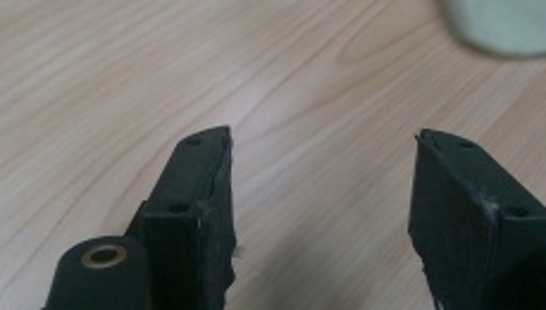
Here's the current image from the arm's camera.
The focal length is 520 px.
From where the picture was taken, the point at column 5, row 301 is about 11.5cm away.
The scene depth at the point at column 287, row 77 is 15.8cm.
The point at column 5, row 301 and the point at column 451, row 41 sit about 15.1cm from each other.
The estimated depth of the point at column 325, row 77 from the camera is 15.9cm.
The photo places the point at column 385, row 220 at a depth of 13.5cm.
